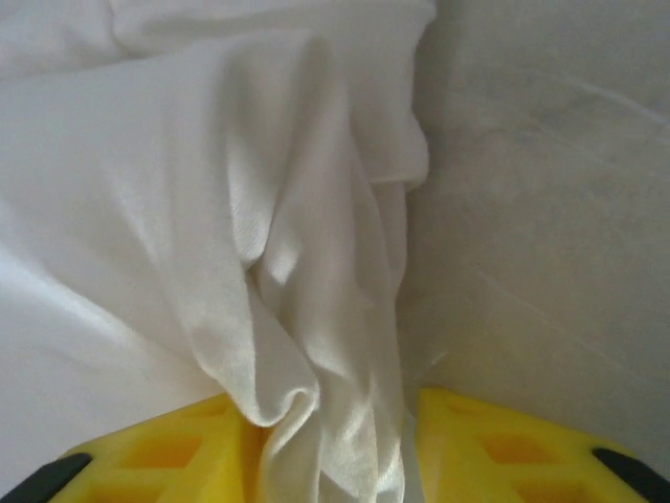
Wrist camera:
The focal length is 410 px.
distant one of the surface at column 582, row 266, the surface at column 193, row 39: The surface at column 193, row 39.
farther from camera (the surface at column 418, row 473 vs the surface at column 438, row 132): The surface at column 418, row 473.
the surface at column 489, row 330 → the surface at column 418, row 473 length: 4.1cm.
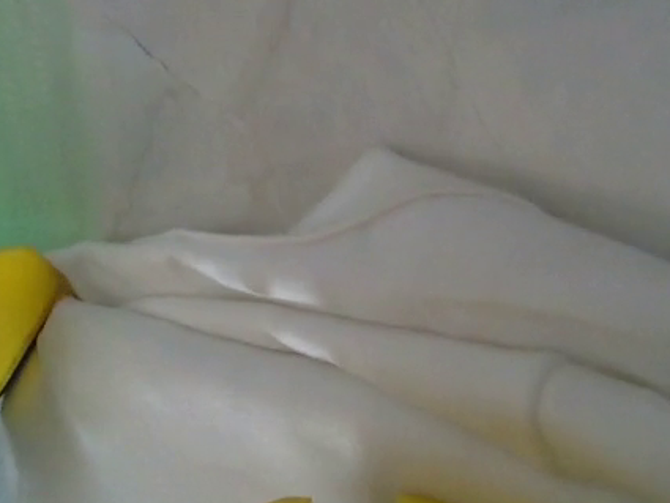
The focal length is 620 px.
distant one of the surface at column 196, row 470, the surface at column 470, row 305: The surface at column 196, row 470.
farther from camera (the surface at column 311, row 13 vs the surface at column 223, row 142): The surface at column 223, row 142.
the surface at column 196, row 470 → the surface at column 223, row 142 length: 7.2cm.
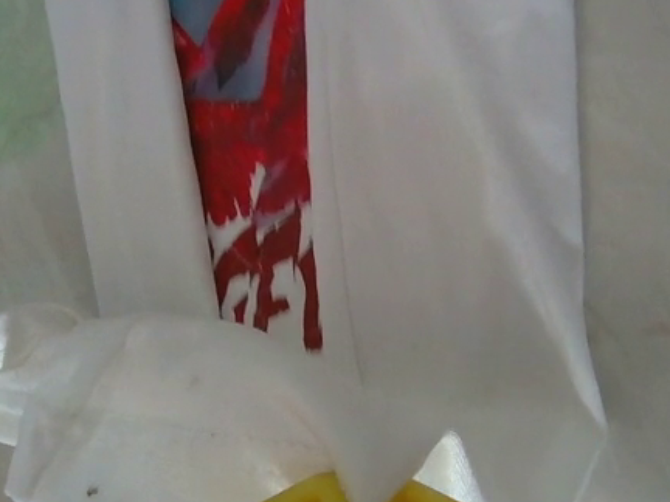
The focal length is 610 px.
distant one of the surface at column 590, row 10, the surface at column 104, row 251: The surface at column 104, row 251.
farther from camera (the surface at column 343, row 151 vs the surface at column 628, row 220): The surface at column 343, row 151.
the surface at column 424, row 115 → the surface at column 663, row 20 length: 7.1cm.
